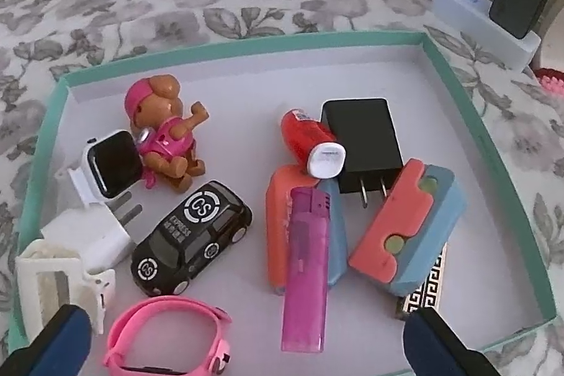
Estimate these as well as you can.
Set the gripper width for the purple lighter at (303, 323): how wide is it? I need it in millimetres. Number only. 18
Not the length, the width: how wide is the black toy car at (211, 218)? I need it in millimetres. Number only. 34
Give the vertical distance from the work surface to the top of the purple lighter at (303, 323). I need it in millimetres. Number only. 37
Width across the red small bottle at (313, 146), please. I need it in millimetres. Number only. 23
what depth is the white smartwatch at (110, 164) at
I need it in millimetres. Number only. 201
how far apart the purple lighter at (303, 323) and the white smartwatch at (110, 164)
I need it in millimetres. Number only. 130
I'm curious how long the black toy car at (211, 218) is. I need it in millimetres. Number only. 70
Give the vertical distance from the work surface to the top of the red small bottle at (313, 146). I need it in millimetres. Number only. 50
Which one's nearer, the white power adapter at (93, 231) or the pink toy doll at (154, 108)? white power adapter
